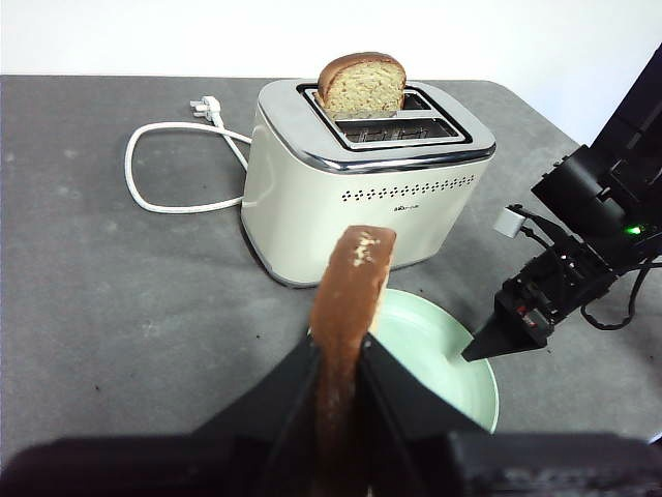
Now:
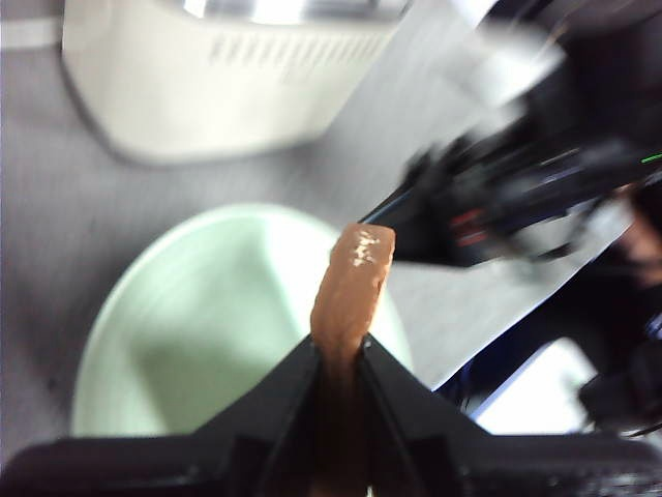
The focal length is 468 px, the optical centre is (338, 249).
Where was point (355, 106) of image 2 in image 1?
[467, 229]
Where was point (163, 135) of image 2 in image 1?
[310, 264]
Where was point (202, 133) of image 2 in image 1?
hidden
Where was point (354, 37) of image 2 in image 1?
[452, 175]
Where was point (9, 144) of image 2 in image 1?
[205, 281]
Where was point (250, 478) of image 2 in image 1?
on the gripper
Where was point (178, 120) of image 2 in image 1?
[320, 252]
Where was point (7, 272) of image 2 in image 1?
[201, 373]
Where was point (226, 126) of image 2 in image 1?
hidden
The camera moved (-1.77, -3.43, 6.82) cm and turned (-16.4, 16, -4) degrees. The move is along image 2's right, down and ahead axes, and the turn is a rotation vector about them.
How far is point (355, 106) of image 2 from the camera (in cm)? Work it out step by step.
Same point in image 1: (467, 229)
Lens distortion: small
Corrected for the turn = (467, 229) rotated by (16.4, -16, 4) degrees = (341, 97)
Parallax in x = 341 - 355 = -14 px
Pixels from centre = 341 - 338 = 3 px
Depth = (focal length * move right - pixels from centre * move ahead) / parallax = (468 * (-1.77) - 3 * 6.82) / (-14) = (-828.36 - 20.46) / (-14) = -848.82 / (-14) = 60.6 cm
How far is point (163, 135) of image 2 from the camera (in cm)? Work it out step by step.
Same point in image 1: (310, 264)
Lens distortion: small
Corrected for the turn = (310, 264) rotated by (16.4, -16, 4) degrees = (173, 116)
Parallax in y = 116 - 135 = -19 px
Pixels from centre = 116 - 249 = -133 px
Depth = (focal length * move down - pixels from centre * move ahead) / parallax = (468 * (-3.43) - (-133) * 6.82) / (-19) = (-1605.24 - (-907.06)) / (-19) = -698.18 / (-19) = 36.7 cm
